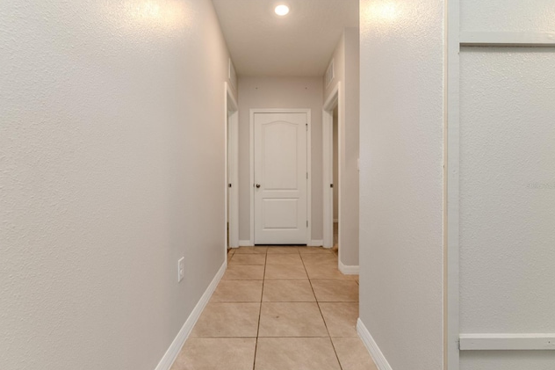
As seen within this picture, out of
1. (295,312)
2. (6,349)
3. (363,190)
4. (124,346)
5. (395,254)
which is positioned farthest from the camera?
(295,312)

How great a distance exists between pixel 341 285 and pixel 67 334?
81.4 inches

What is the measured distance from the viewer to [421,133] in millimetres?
916

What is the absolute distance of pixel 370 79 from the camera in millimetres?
1404

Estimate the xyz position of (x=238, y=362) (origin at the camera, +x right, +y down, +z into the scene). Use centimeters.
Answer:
(-20, 91, 132)

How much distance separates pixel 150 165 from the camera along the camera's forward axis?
1102 millimetres

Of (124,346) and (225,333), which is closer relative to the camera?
(124,346)

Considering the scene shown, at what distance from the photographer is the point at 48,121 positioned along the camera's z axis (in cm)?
63

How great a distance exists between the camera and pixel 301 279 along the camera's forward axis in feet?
8.02

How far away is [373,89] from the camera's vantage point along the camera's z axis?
136 centimetres

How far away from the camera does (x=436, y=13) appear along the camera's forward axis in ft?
2.74

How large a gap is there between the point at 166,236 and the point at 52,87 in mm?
792

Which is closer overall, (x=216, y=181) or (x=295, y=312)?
(x=295, y=312)

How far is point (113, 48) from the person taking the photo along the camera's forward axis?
33.7 inches

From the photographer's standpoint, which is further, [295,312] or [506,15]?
[295,312]

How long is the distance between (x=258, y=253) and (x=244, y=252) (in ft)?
0.63

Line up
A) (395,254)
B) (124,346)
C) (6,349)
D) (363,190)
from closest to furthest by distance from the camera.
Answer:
(6,349) → (124,346) → (395,254) → (363,190)

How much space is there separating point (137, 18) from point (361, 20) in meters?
1.22

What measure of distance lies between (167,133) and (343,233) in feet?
6.59

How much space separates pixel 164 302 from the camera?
1234mm

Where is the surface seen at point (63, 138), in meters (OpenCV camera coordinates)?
(-0.55, -0.12, 0.67)

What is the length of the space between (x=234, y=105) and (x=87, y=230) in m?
2.94

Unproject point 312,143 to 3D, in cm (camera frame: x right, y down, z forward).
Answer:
(50, -60, 375)
